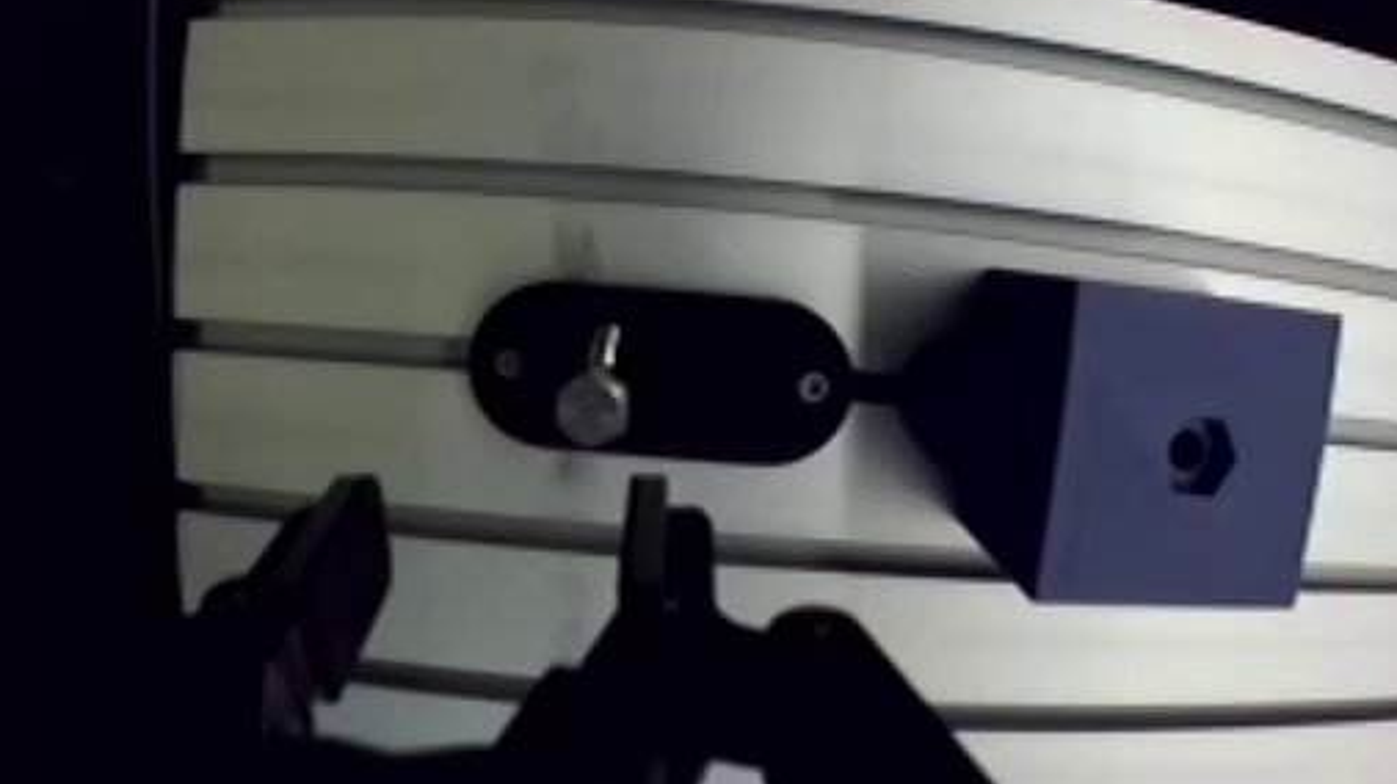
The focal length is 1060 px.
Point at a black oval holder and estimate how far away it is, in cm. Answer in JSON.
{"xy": [733, 363], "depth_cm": 28.2}
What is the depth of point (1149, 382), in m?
0.223
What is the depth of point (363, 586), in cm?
16.4
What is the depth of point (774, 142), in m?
0.283
